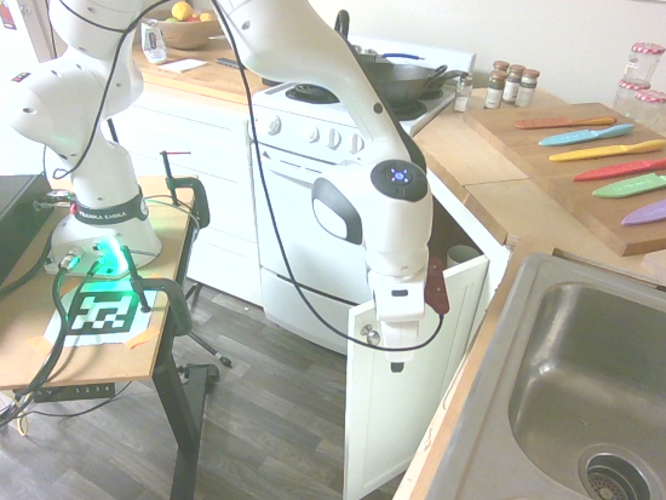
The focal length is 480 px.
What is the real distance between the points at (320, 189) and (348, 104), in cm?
13.9
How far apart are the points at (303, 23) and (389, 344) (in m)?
0.414
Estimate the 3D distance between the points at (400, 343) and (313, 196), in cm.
22.8
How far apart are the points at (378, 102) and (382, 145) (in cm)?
5.8
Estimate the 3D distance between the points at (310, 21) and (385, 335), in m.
0.403
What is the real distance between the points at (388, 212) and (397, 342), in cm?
18.5
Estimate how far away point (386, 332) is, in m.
0.632
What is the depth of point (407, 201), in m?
0.548
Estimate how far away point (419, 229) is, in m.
0.575
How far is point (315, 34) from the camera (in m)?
0.577
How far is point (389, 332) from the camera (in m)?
0.632
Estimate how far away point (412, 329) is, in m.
0.630
